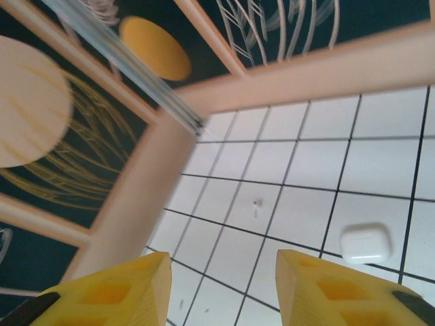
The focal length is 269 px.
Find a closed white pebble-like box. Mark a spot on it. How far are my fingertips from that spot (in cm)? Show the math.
Where the fingertips would meet: at (223, 264), depth ≈ 9.3 cm
Closed white pebble-like box: at (365, 243), depth ≈ 35.6 cm
Ahead = object depth - fingertip depth = 35.6 - 9.3 = 26.3 cm
Right of the fingertips ≈ 19.7 cm
Down from the fingertips ≈ 6.9 cm
Straight-line distance = √(ahead² + right² + down²) = √(26.3² + 19.7² + 6.9²) = 33.6 cm
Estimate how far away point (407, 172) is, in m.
0.379
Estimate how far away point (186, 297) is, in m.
0.499
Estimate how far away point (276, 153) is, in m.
0.548
